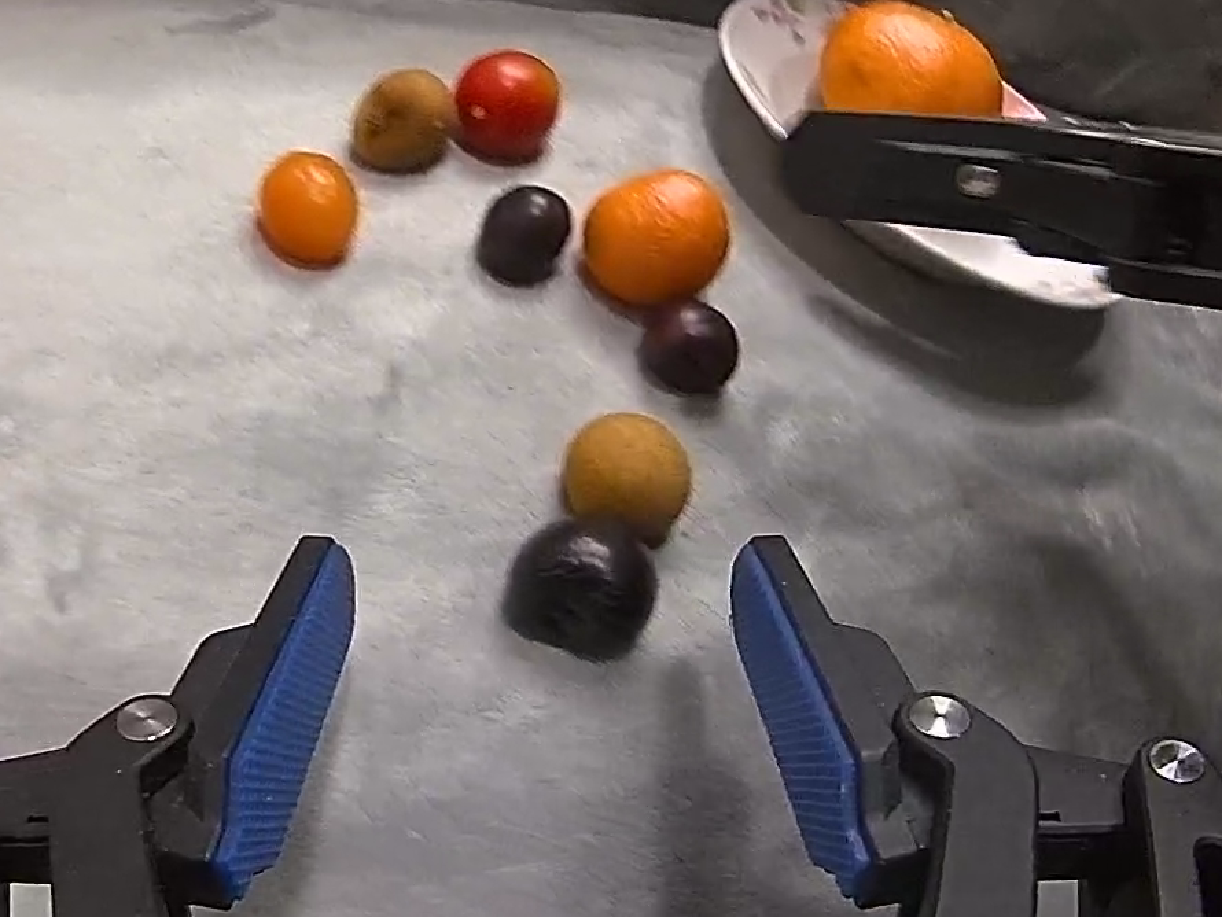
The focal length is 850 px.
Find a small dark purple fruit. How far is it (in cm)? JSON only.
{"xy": [685, 349], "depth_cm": 19.5}
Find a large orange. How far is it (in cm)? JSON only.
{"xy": [655, 232], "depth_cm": 20.0}
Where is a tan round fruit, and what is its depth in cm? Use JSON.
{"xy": [625, 467], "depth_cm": 16.2}
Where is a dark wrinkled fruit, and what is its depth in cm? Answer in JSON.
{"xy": [586, 578], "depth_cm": 14.4}
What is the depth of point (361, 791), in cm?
12.2
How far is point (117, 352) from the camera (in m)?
0.168
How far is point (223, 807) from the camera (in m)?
0.067
